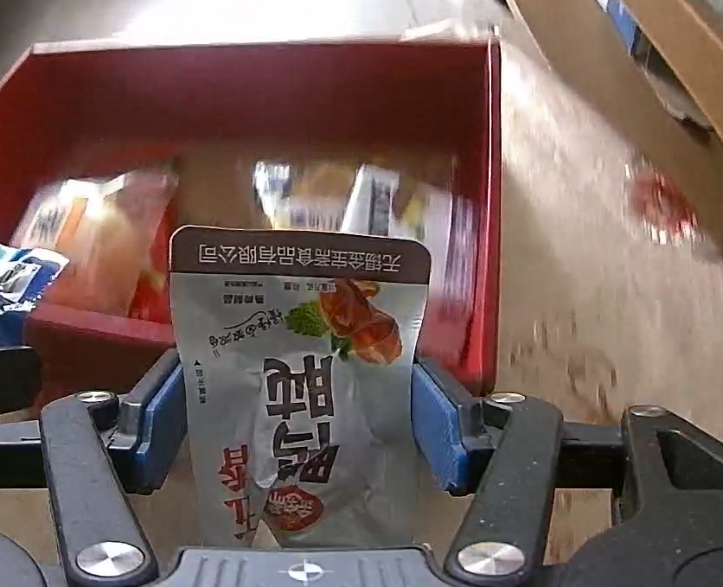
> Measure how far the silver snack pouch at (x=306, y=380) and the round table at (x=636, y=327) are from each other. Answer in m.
0.204 m.
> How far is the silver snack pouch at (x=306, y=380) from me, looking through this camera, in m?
0.136 m.
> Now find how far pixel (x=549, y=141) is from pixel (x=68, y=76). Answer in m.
0.292 m.
